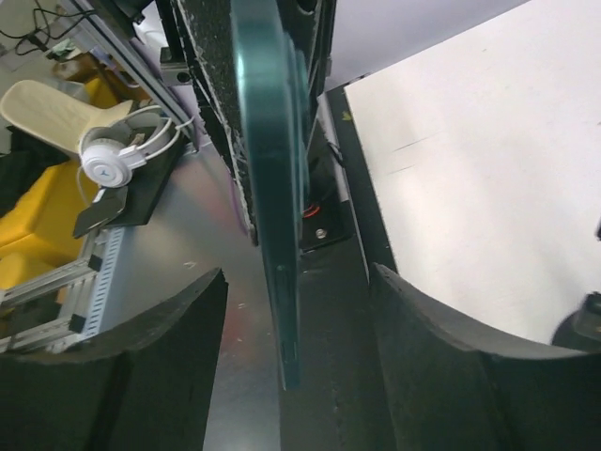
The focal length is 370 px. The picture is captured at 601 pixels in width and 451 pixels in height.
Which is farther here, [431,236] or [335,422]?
[431,236]

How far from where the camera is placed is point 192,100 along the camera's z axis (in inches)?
29.15

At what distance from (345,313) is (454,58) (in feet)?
1.500

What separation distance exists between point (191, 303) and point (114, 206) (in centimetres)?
72.9

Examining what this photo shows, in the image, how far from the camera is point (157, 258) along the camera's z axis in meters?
0.643

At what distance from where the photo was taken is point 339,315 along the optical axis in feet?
1.428

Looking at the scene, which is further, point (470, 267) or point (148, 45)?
point (148, 45)

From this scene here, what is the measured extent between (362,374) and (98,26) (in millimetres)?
640

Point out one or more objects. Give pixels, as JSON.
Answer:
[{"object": "phone", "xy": [267, 169]}]

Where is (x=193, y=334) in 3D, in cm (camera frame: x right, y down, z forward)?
(-3.1, 3.0, 10.4)

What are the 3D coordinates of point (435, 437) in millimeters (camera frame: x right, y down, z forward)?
(29, 45, 79)

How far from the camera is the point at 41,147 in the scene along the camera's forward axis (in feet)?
6.150

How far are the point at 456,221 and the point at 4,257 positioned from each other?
2.033 m

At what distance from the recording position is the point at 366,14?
657 mm

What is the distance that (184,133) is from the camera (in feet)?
2.550

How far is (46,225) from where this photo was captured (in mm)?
1708

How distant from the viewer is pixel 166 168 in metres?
0.758

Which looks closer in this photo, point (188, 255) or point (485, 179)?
point (485, 179)
